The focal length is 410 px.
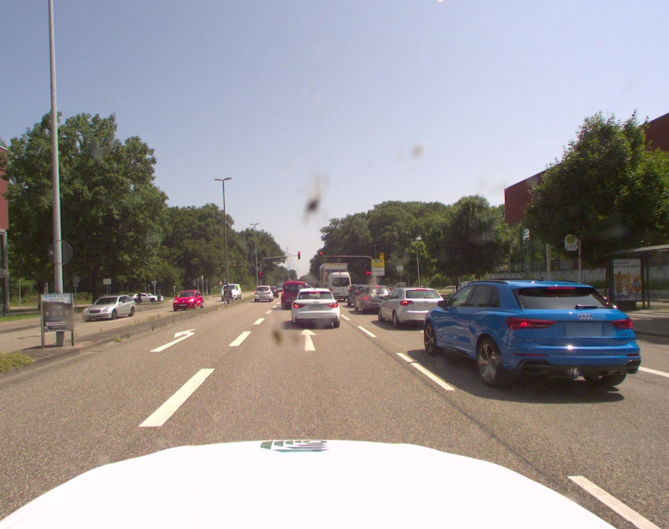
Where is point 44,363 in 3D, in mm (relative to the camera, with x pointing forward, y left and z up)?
(7397, 5729, -1920)

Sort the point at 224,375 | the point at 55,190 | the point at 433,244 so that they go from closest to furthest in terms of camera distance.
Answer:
the point at 224,375
the point at 55,190
the point at 433,244

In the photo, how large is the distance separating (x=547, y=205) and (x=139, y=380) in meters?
20.1

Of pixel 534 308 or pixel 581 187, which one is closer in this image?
pixel 534 308

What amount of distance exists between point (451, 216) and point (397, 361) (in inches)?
1213

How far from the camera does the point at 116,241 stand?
34.6 metres

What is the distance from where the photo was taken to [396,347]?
9.85 m

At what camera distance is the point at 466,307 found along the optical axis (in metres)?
7.33

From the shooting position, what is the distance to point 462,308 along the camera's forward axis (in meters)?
7.62

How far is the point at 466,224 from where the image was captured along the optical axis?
114ft

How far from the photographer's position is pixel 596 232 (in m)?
18.8

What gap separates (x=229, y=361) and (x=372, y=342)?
413 centimetres

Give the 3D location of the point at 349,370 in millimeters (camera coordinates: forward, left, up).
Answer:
(7126, -226, -1830)

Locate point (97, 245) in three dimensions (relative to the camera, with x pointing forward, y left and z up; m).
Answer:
(30.87, 19.01, 1.52)

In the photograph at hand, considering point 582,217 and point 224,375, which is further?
point 582,217

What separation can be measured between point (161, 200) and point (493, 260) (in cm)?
2639

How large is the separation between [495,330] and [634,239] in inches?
616

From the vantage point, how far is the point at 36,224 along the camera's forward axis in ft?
89.9

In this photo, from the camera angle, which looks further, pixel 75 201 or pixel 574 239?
pixel 75 201

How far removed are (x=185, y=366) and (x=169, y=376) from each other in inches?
30.9

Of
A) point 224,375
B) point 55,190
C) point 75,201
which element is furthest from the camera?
point 75,201

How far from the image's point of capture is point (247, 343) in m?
10.5

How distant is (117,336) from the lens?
10.7 meters
